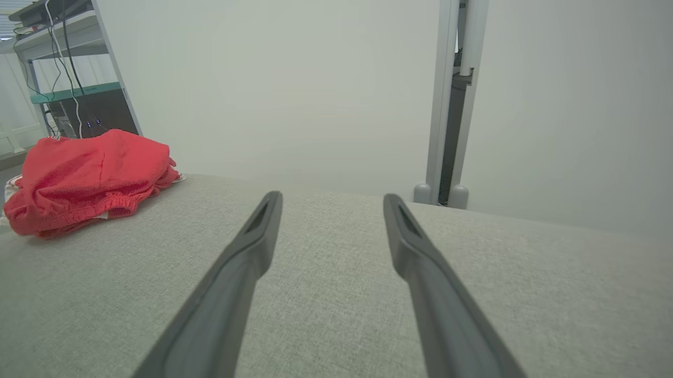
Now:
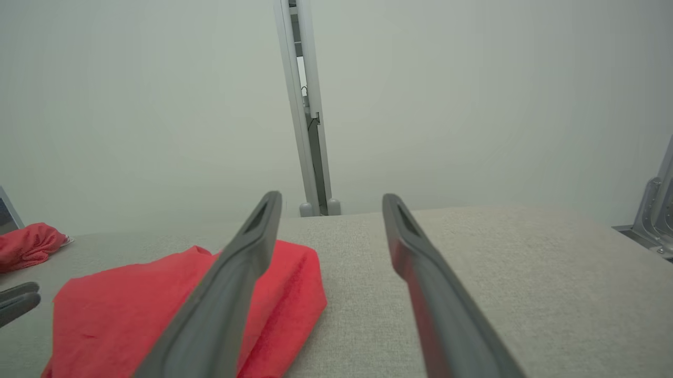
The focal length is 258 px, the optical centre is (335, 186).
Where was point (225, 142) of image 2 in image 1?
[345, 97]
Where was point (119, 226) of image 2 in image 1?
[227, 171]
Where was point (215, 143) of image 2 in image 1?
[334, 97]
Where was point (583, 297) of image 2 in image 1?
out of view
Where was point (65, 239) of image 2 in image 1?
[177, 176]
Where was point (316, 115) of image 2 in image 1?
[469, 72]
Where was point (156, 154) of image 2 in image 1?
[271, 102]
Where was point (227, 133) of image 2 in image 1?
[350, 86]
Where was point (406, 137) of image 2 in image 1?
[599, 121]
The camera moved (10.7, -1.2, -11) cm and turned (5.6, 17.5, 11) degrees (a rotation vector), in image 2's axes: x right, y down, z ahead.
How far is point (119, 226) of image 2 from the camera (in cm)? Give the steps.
Match in image 1: (227, 171)
Lens distortion: small
Without the rotation = (227, 171) rotated by (-5.6, -17.5, -11) degrees = (118, 230)
Parallax in y = 230 - 226 = 4 px, too small to triangulate
Depth by eye: about 80.0 cm
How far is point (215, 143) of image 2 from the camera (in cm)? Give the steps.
Match in image 1: (334, 97)
Lens distortion: small
Without the rotation = (334, 97) rotated by (-5.6, -17.5, -11) degrees = (239, 130)
Parallax in x = 239 - 215 = 24 px
Pixels from centre = 239 - 335 = -96 px
Depth = (focal length * move right - pixels from centre * move ahead) / parallax = (258 * 10.7 - (-96) * (-11)) / 24 = (2760.6 - 1056) / 24 = 1704.6 / 24 = 71.0 cm
